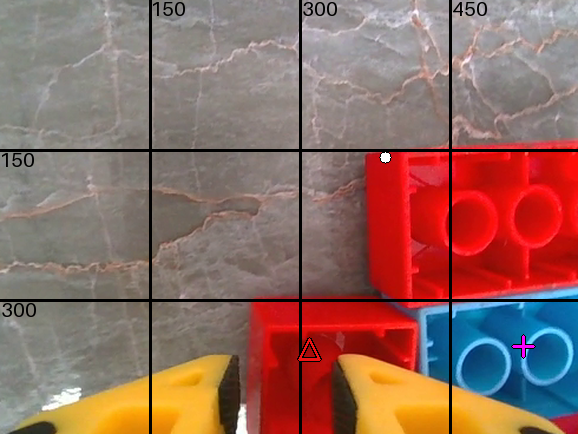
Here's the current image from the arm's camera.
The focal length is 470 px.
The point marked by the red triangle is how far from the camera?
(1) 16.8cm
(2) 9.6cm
2

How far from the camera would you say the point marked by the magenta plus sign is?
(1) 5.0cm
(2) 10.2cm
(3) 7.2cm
2

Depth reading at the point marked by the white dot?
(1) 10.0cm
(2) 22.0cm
1

